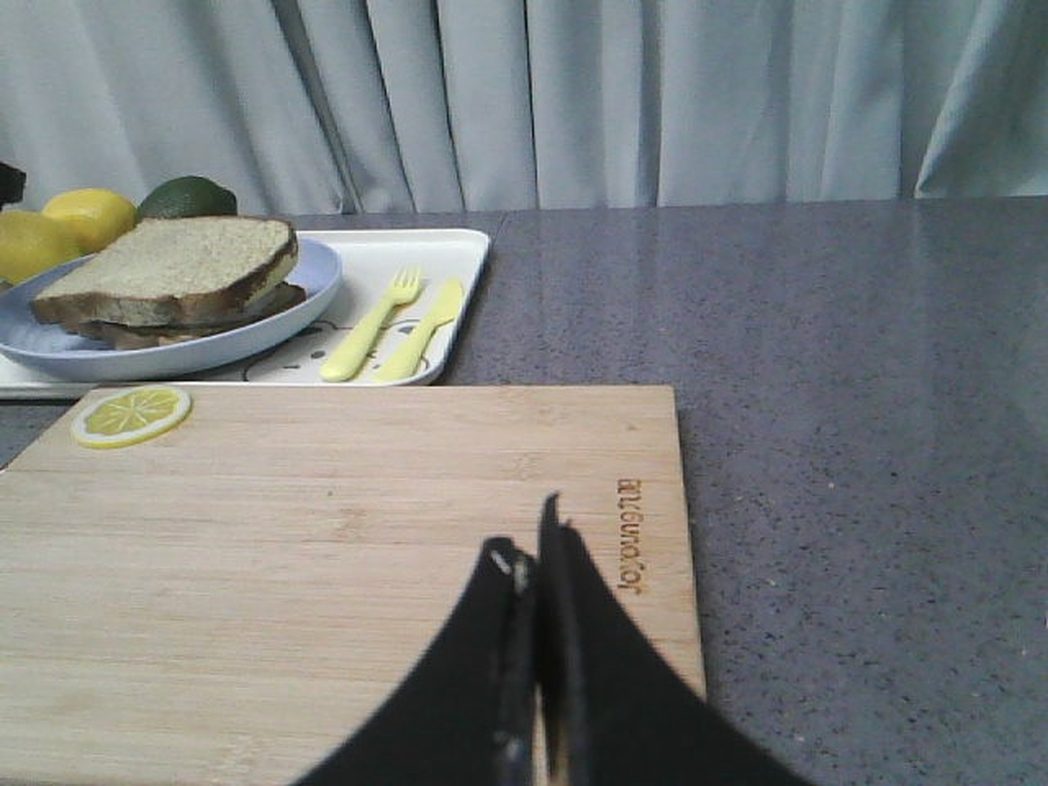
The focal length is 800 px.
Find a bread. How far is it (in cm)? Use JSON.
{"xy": [176, 271], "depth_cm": 50.0}
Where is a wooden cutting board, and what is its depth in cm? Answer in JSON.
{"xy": [223, 585], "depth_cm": 31.9}
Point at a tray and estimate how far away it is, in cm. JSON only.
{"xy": [372, 254], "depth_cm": 67.8}
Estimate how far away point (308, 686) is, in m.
0.27
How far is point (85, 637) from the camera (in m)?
0.30
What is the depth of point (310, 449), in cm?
39.9
